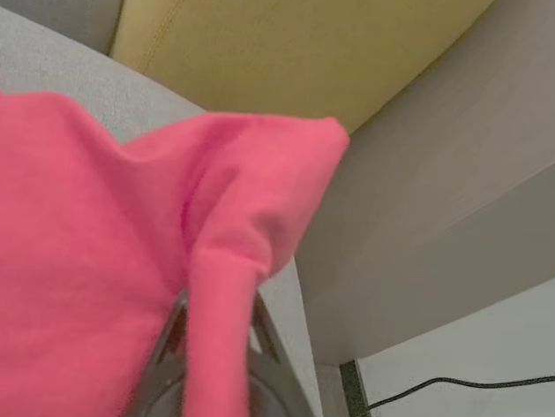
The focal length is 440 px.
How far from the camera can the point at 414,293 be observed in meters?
0.58

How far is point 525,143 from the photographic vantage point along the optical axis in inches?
17.47

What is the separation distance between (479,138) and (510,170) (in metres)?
0.05

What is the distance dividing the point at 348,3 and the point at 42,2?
1.030ft

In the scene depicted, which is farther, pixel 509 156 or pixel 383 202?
pixel 383 202

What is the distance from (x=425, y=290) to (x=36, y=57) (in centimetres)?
50.0

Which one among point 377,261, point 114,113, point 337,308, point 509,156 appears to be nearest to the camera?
point 114,113

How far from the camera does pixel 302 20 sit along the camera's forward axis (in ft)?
1.51

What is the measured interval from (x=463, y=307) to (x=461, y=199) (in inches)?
9.57

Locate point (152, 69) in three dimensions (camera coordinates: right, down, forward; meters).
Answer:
(-0.137, -0.151, 0.482)

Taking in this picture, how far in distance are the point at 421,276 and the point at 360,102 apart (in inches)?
8.64

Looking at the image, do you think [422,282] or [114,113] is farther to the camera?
[422,282]

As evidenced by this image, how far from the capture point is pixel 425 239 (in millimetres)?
485

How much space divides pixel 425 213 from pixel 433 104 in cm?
12.5

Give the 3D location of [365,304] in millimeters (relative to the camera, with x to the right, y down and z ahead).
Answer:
(118, 130, 600)

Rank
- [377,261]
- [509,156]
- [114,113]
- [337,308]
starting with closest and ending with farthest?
[114,113] → [509,156] → [377,261] → [337,308]

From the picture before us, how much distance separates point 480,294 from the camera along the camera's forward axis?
614 millimetres

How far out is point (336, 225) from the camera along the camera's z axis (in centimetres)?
58.4

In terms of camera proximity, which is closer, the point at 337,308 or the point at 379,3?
the point at 379,3

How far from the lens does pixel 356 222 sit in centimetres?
56.0

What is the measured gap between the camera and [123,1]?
51.3 centimetres

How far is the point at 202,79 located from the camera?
495 mm

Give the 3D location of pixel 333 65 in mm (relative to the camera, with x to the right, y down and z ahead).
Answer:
(58, -152, 507)
